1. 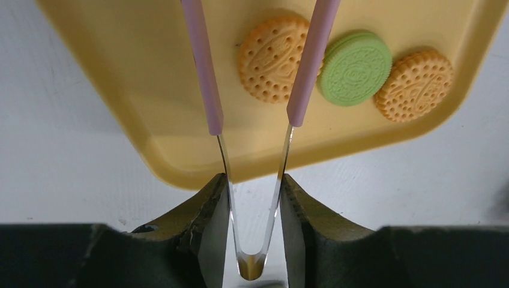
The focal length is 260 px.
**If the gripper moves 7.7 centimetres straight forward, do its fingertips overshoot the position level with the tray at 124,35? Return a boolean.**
True

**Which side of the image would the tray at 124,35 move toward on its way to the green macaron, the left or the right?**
Right

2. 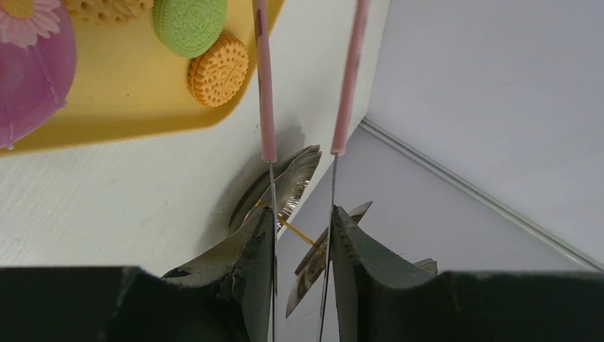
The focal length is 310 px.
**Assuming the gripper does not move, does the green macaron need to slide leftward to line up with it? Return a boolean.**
False

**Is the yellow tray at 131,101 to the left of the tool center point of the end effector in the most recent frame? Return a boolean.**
True

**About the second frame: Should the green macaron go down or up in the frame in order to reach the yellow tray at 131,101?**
Down

